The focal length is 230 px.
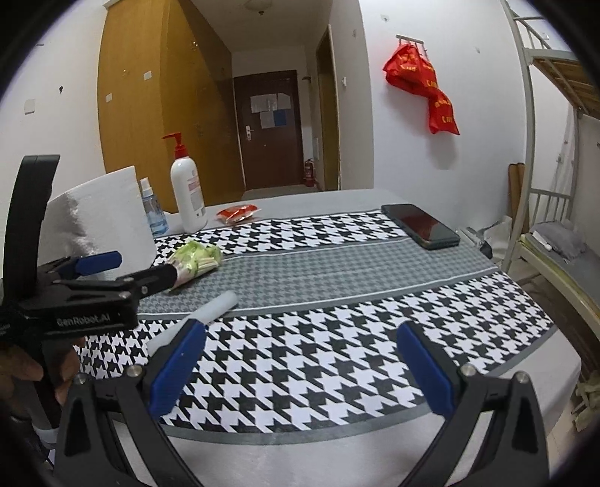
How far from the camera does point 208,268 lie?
0.28 metres

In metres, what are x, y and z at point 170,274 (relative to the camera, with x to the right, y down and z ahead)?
(-0.096, 0.014, 0.150)

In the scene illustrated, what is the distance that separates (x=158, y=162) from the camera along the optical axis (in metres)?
1.19

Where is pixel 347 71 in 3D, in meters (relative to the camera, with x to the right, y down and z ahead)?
(0.342, -1.339, 1.254)

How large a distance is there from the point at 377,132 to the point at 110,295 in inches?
54.16

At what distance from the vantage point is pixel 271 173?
12.069ft

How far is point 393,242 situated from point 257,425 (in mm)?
286

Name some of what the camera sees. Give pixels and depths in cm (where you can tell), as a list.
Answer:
- small spray bottle [152, 209]: 40.5 cm
- bunk bed [555, 209]
- black phone [420, 224]: 33.3 cm

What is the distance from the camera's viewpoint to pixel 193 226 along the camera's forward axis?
1.324 ft

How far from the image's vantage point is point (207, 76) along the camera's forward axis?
1.74 m

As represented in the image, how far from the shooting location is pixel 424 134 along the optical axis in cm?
112.3

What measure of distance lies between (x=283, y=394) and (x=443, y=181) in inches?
63.46

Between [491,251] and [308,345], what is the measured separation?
1.59m

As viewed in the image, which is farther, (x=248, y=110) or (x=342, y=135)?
(x=248, y=110)

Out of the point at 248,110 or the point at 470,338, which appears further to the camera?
the point at 248,110

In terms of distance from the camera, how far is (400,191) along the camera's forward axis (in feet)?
4.29

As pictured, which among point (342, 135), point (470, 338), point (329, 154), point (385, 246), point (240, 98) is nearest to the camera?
point (470, 338)

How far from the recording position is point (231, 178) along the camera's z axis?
2817 mm
